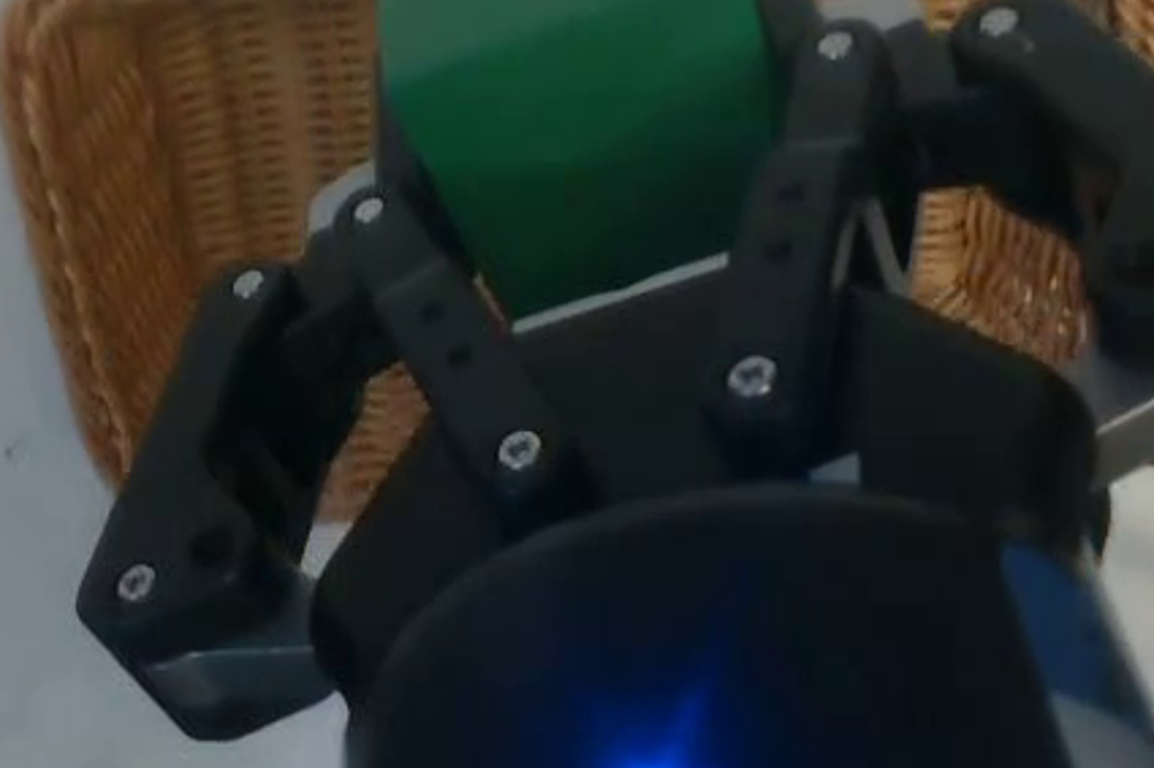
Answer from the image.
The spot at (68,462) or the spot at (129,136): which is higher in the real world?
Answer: spot at (129,136)
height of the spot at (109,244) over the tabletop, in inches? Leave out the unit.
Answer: 1.8
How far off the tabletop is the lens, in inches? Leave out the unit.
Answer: 17.0
